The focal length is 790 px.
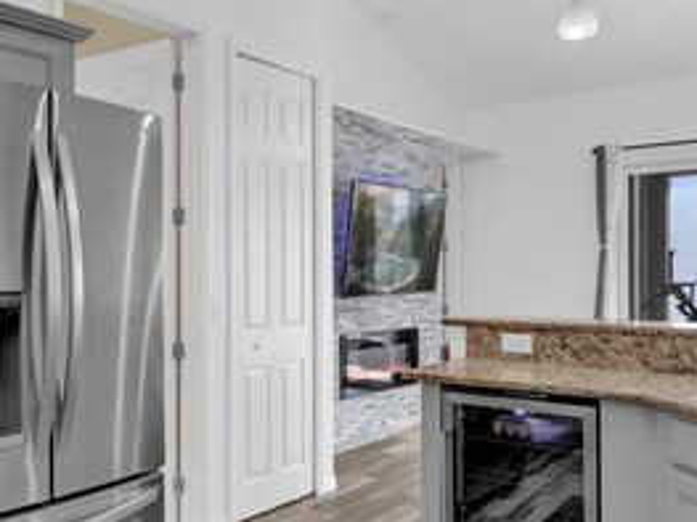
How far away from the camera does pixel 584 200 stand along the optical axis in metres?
7.66

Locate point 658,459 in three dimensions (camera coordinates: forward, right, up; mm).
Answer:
(2712, 944, -632)

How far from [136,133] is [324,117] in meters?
2.55

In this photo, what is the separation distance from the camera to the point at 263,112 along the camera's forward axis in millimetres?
4242

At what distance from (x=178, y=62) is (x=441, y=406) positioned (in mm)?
2075

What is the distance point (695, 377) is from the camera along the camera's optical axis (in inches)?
124

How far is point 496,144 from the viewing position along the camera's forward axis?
8138 mm

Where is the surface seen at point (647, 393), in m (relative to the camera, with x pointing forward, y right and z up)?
(2.72, 0.91, -0.42)

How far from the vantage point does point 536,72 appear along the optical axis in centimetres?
739

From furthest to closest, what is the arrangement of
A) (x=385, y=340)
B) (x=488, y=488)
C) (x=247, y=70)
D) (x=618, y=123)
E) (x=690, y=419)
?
(x=618, y=123), (x=385, y=340), (x=247, y=70), (x=488, y=488), (x=690, y=419)

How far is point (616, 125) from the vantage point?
24.7 ft

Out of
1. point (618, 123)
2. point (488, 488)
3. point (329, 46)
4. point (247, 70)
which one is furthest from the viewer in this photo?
point (618, 123)

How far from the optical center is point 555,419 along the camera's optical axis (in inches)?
115

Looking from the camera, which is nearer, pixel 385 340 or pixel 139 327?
pixel 139 327

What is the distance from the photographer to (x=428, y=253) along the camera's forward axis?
21.9ft

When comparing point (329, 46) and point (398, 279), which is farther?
point (398, 279)

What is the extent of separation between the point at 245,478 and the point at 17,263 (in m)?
2.41

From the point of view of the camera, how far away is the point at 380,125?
6.20 meters

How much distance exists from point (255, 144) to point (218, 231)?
1.87 ft

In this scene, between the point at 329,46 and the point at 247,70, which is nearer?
the point at 247,70

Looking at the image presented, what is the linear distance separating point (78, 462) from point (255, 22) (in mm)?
2867

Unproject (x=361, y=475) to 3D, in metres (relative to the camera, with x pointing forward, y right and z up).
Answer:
(5.12, 0.05, -1.38)

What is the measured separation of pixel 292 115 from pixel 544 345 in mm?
1891
